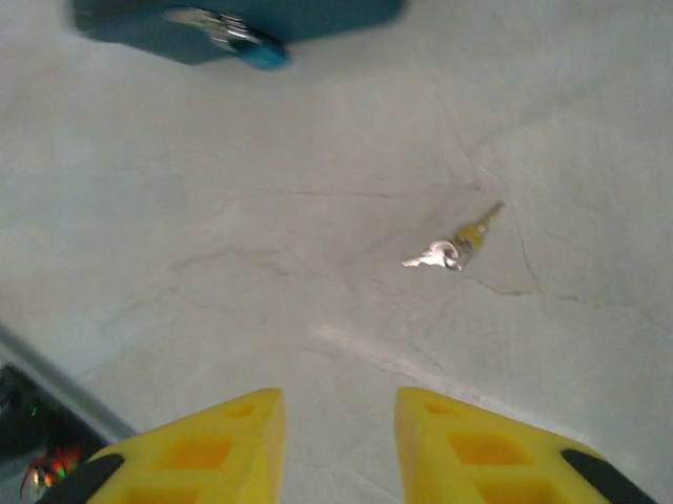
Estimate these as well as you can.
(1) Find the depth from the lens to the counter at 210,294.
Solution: 30.4 cm.
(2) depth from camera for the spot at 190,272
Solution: 31.2 cm.
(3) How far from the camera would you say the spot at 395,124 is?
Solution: 21.6 cm.
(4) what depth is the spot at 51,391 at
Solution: 45.3 cm.
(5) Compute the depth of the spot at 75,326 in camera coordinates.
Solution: 40.9 cm.
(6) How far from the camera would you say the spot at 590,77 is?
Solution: 17.1 cm.
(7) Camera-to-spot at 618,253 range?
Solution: 17.4 cm.
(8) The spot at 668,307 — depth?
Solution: 16.8 cm.
